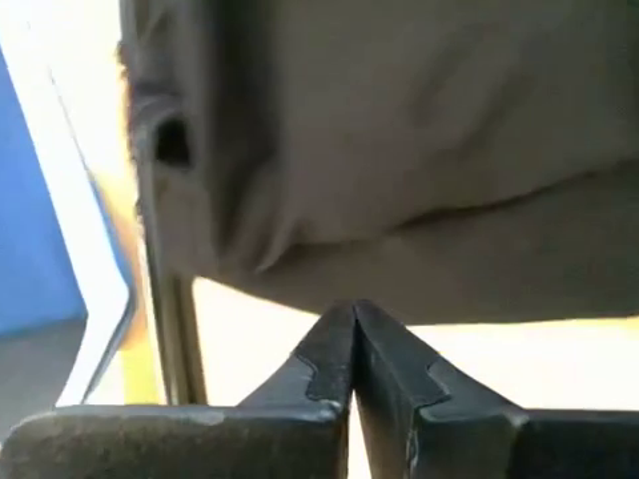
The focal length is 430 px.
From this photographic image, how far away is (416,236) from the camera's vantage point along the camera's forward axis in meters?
0.143

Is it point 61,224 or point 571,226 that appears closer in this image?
point 571,226

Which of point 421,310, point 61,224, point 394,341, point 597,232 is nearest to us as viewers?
point 394,341

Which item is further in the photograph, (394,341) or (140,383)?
(140,383)

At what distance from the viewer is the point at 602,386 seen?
108 mm

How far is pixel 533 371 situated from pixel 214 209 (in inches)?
5.79

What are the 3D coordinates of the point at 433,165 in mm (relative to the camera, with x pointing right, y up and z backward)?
(35, 22, -132)

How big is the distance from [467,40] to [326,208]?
0.072m

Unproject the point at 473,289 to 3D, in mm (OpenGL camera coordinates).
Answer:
(46, -15, -130)

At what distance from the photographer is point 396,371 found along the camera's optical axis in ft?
0.224

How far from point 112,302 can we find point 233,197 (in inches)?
3.88

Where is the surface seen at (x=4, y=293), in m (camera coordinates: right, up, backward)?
(-0.156, -0.027, -0.208)

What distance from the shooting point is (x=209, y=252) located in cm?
21.9

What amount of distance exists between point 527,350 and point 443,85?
0.260 ft

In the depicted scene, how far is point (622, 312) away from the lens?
0.106 meters

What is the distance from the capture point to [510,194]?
0.122 meters

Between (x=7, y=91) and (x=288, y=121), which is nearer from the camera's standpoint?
(x=288, y=121)

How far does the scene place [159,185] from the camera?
0.772 feet

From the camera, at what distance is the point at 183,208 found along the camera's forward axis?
0.227 metres

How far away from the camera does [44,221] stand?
23.7 cm

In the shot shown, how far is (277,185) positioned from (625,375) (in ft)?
0.438

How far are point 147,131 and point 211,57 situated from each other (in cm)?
6.8

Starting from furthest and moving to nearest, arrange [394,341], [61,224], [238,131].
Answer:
[61,224] > [238,131] > [394,341]
